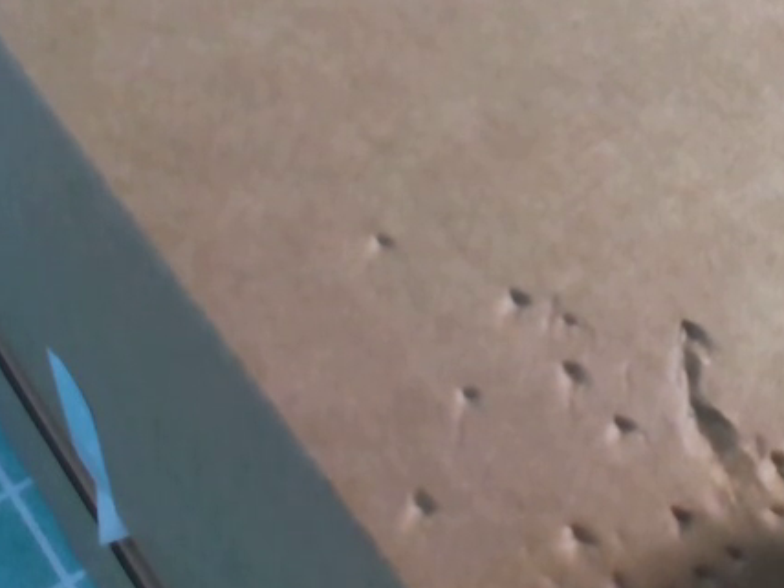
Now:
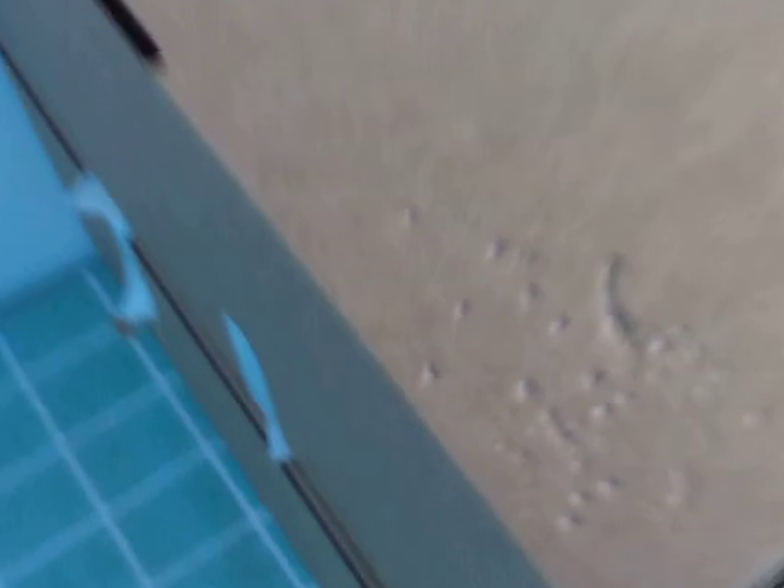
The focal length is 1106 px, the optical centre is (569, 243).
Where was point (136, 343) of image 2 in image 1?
out of view
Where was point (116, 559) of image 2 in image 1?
out of view
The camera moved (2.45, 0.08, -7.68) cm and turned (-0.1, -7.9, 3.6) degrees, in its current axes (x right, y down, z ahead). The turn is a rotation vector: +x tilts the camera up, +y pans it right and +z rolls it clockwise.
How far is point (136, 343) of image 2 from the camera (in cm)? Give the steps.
In image 1: out of view, so can't triangulate
Estimated depth ~ 50.3 cm
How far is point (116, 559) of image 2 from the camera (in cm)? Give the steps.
In image 1: out of view, so can't triangulate
Estimated depth ~ 45.1 cm
